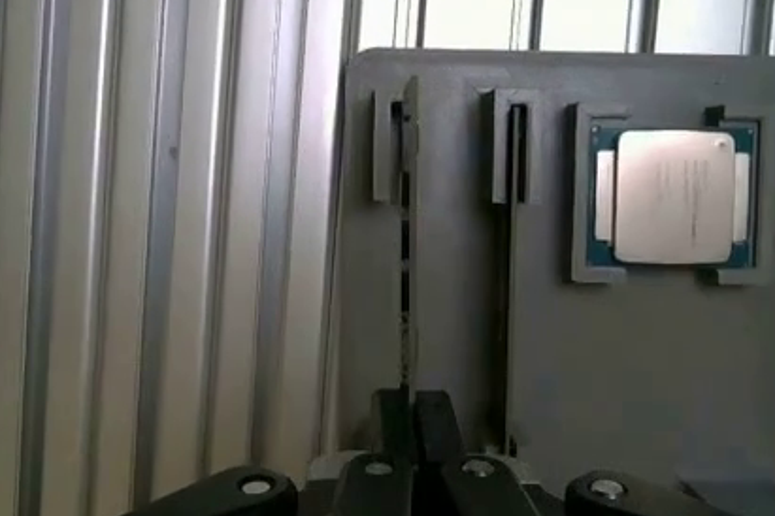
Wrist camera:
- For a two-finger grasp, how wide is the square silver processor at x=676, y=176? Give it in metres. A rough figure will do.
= 0.04
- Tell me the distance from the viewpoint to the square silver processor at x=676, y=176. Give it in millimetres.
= 237
